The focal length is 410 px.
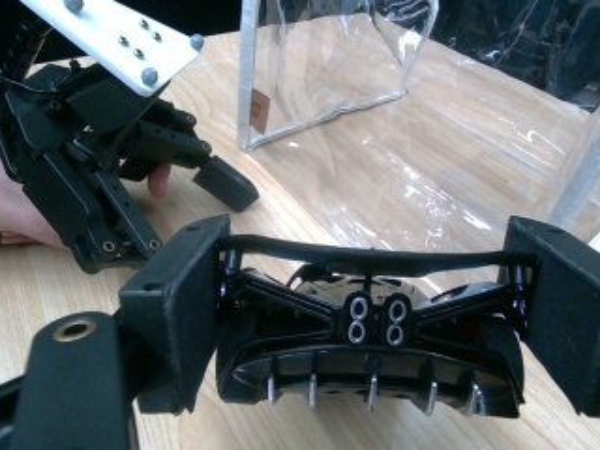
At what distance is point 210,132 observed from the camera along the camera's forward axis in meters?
0.369

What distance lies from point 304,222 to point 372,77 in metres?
0.246

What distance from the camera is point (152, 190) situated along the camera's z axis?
266 millimetres

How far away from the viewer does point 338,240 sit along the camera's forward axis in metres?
0.273

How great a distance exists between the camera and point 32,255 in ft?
0.852

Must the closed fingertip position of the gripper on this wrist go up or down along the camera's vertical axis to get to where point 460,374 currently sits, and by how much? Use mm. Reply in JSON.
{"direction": "down", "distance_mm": 24}

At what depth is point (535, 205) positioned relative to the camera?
303 millimetres

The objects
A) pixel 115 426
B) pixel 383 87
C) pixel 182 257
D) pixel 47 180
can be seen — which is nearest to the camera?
pixel 115 426

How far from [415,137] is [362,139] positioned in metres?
0.050

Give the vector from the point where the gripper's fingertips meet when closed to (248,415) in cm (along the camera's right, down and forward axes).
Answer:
(-4.0, 8.2, 7.9)

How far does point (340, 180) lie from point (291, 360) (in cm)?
24.9

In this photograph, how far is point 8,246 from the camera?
0.265m

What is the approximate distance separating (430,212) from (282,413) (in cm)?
17.6

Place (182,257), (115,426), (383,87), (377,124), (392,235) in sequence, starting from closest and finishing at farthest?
1. (115,426)
2. (182,257)
3. (392,235)
4. (377,124)
5. (383,87)

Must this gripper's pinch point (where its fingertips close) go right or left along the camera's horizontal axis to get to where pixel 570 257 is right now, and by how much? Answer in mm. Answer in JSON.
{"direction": "right", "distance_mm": 38}

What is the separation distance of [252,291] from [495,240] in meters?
0.233

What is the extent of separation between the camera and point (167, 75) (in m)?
0.184

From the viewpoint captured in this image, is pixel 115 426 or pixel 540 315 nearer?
pixel 115 426

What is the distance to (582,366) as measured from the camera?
72 millimetres

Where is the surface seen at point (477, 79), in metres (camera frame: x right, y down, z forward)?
(0.211, -0.173, 0.471)

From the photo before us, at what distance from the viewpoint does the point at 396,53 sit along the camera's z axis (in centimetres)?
41.8

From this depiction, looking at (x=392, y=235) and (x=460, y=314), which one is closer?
(x=460, y=314)

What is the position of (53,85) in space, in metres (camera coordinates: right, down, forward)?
(-0.115, -0.066, 0.197)

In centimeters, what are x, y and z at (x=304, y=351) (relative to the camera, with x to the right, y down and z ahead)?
(0.1, 2.5, 8.2)

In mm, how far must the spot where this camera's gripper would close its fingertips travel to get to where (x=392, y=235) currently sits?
173

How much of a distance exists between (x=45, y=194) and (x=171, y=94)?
10.13 inches
